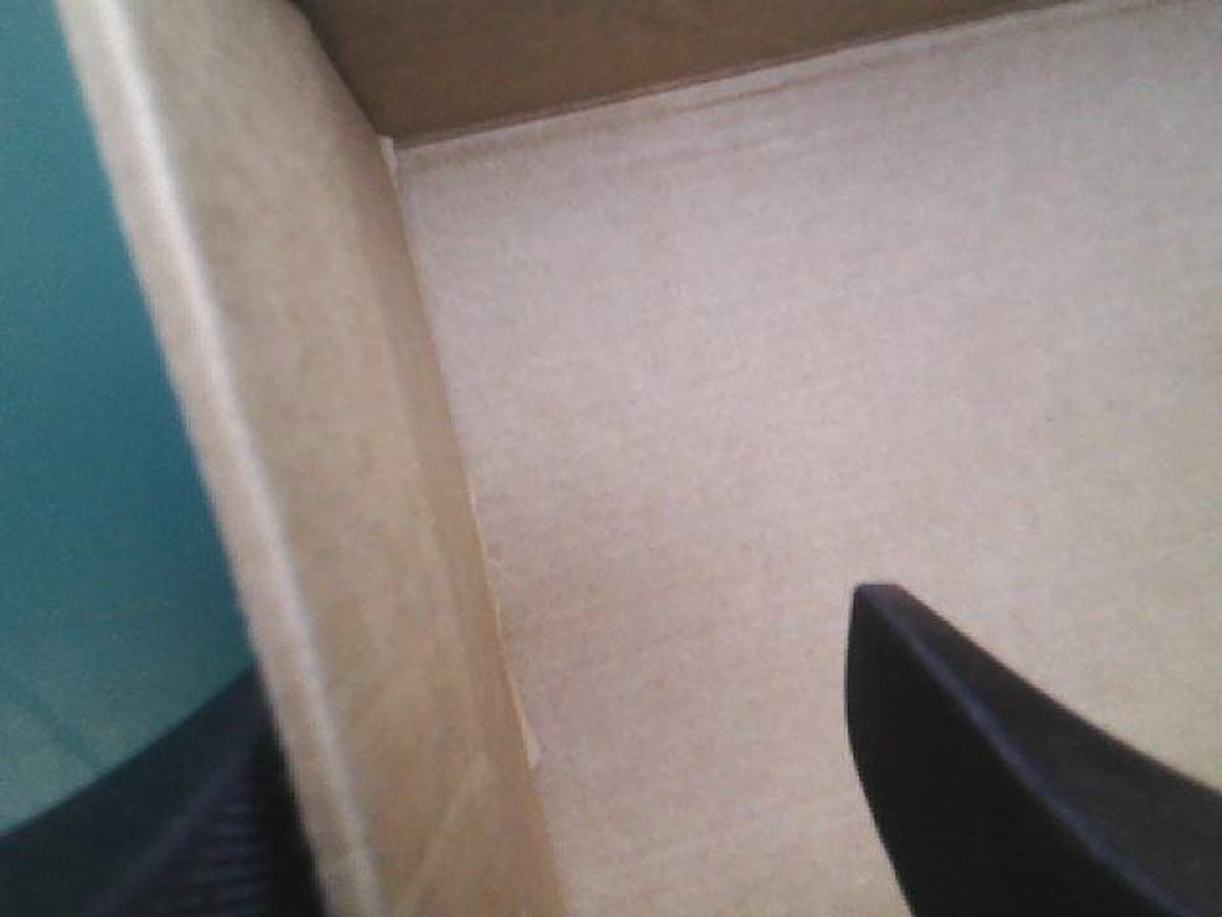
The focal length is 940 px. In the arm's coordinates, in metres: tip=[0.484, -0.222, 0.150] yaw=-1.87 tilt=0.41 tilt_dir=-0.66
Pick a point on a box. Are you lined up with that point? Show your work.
Box: at (707, 316)
Where the gripper would land: (557, 571)
Error right in the image: about 0.033 m
Error up in the image: about 0.052 m
Image right, in the arm's axes = (cos(yaw), sin(yaw)) = (cos(-1.87), sin(-1.87)) = (-0.295, -0.956)
Image up, in the arm's axes = (-sin(yaw), cos(yaw)) = (0.956, -0.295)
Move = error right * image right + error up * image up = 0.033 * (-0.295, -0.956) + 0.052 * (0.956, -0.295) = (0.040, -0.047) m
Target = tip + move = (0.484, -0.222) + (0.040, -0.047) = (0.524, -0.269) m
Distance to move = sqrt(0.040^2 + (-0.047)^2) = 0.062 m
Lined up (within 0.02 m)? 0.062 >= 0.02, so no
